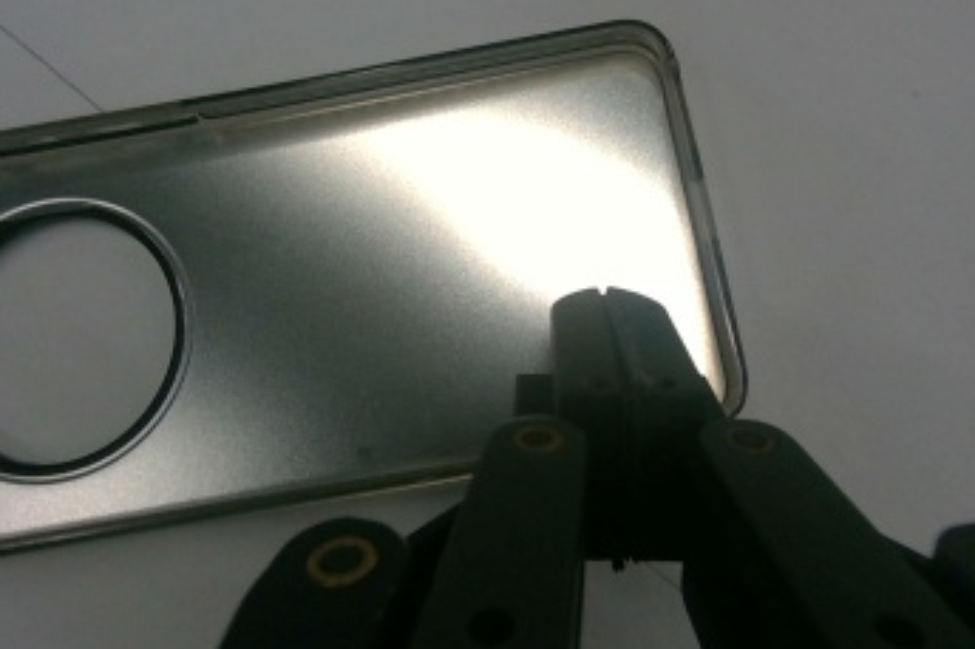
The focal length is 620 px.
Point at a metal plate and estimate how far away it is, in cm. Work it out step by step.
Pixel: (378, 205)
Opposite edges: (278, 87), (350, 488)
Size in pixels = √((350 - 278)² + (488 - 87)²) = 407 px
Real size ≈ 8.2 cm
Distance = focal length · real size / size in pixels = 620 · 8.2 / 407 = 12.5 cm
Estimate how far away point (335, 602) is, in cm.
4.9
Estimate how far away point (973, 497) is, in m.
0.110
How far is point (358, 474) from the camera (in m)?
0.117
